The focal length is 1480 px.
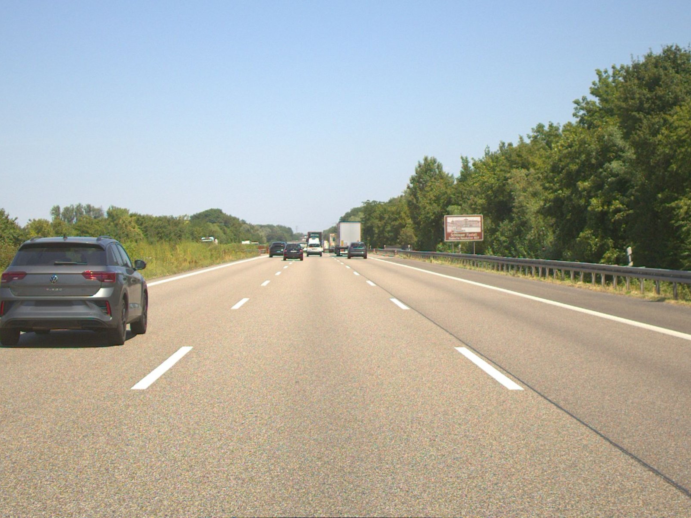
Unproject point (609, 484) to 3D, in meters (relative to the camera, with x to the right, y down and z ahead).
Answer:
(1.63, 1.38, 9.18)

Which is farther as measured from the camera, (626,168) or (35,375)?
(626,168)

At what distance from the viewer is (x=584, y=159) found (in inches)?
2751

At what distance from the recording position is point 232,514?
8.12 meters

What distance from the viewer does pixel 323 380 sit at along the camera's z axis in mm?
15846

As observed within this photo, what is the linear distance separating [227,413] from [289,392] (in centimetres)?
198

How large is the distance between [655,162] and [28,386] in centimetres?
4310

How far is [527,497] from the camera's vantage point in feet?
28.7

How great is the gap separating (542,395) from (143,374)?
4.65 m

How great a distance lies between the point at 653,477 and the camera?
31.1ft

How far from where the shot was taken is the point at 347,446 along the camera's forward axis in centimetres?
1074

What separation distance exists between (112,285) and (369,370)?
383 centimetres

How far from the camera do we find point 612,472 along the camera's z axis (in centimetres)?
973

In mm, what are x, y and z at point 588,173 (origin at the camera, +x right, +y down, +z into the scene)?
(11344, -3951, 69257)

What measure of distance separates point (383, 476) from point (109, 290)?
9906 millimetres

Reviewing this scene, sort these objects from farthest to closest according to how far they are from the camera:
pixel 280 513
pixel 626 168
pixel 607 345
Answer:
1. pixel 626 168
2. pixel 607 345
3. pixel 280 513

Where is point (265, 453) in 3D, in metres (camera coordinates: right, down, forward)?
(-0.57, 1.37, 10.49)

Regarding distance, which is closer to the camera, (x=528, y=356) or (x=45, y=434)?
(x=45, y=434)

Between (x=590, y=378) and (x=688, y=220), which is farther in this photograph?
(x=688, y=220)

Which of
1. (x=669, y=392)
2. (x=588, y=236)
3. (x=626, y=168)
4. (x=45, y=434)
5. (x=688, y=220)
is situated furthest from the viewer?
(x=588, y=236)

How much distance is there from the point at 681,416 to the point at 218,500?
18.2 ft

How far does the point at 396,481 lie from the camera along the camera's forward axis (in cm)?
927

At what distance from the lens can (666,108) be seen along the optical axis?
54928 mm
